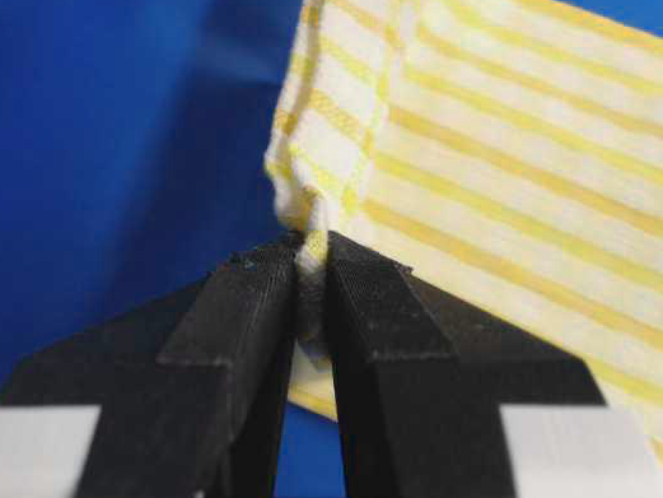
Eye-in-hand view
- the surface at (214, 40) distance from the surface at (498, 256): 99 mm
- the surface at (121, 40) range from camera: 228 mm
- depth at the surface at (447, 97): 206 mm
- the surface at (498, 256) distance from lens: 196 mm
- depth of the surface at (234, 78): 221 mm
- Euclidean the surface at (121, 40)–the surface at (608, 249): 143 mm
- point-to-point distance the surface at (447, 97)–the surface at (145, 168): 81 mm
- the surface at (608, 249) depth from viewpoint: 197 mm
